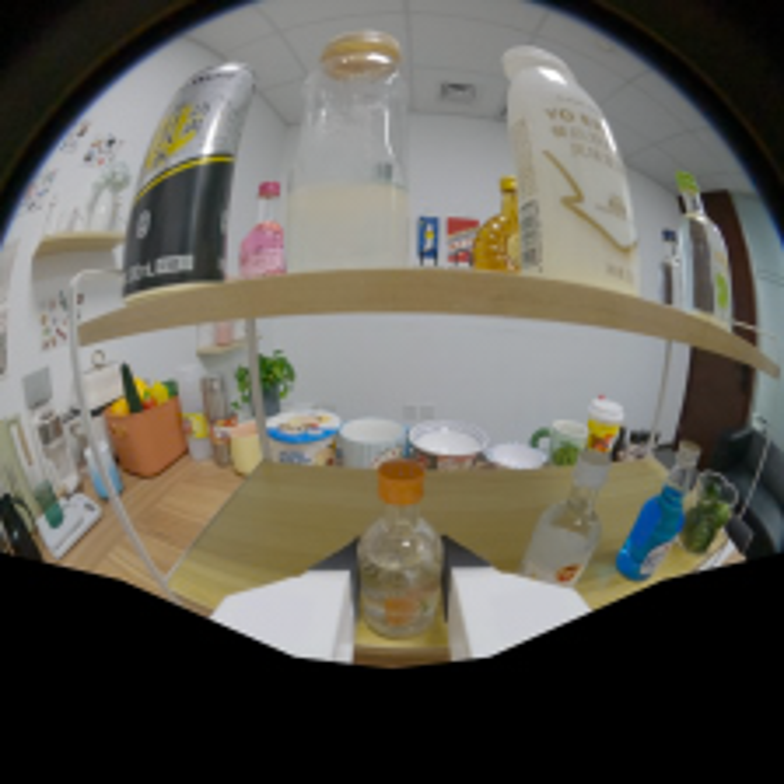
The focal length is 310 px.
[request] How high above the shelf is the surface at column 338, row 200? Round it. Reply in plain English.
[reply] It's 19 centimeters up.
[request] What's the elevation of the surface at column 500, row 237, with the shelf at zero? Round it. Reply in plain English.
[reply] Its height is 21 centimeters.
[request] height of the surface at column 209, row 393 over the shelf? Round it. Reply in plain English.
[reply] It's 0 centimeters up.
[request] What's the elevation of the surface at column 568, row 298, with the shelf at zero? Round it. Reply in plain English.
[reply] It's 17 centimeters up.
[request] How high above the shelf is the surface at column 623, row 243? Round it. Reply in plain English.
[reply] It's 19 centimeters up.
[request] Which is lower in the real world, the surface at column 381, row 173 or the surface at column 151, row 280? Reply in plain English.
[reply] The surface at column 151, row 280 is lower.
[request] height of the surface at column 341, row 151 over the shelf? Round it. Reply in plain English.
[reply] It's 21 centimeters up.
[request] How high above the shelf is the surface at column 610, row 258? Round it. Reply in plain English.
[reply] It's 18 centimeters up.
